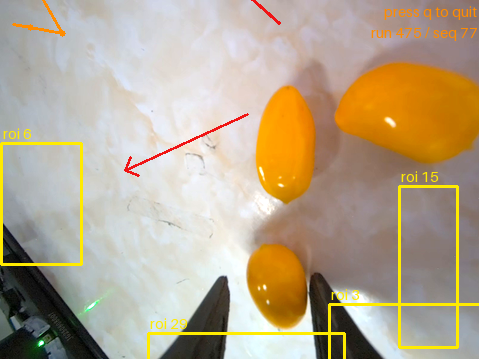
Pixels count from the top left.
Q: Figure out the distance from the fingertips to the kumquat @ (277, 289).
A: 1.2 cm
